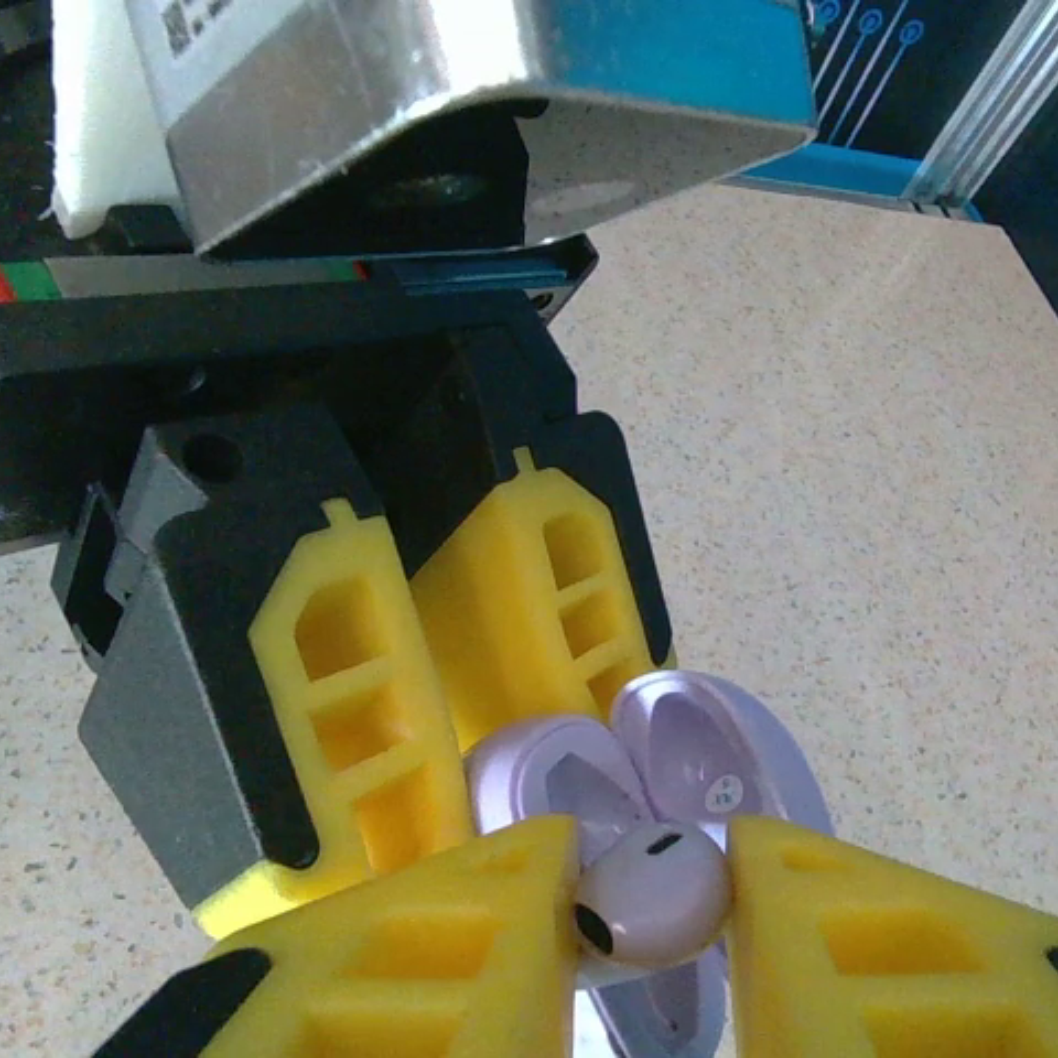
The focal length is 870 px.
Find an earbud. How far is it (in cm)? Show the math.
Pixel: (651, 898)
Edges: (653, 825), (653, 968)
Size in the image = 968 - 825 = 143 px
Physical size ~ 1.3 cm
Distance from the camera = focal length * physical size / size in the image = 870 * 1.3 / 143 = 7.9 cm
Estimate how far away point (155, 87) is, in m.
0.065
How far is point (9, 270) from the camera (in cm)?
8.3
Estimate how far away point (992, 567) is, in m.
0.488
